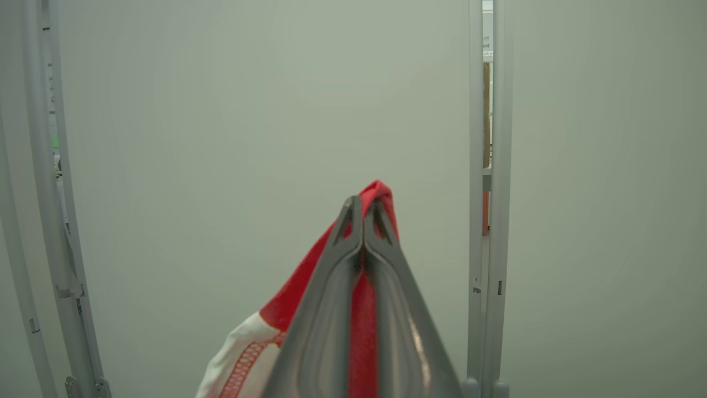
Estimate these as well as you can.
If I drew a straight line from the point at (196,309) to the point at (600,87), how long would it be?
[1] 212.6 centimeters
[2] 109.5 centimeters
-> 2
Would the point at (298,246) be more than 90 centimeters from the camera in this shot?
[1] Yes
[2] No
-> 2
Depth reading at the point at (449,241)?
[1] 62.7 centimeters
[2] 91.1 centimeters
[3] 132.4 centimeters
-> 1
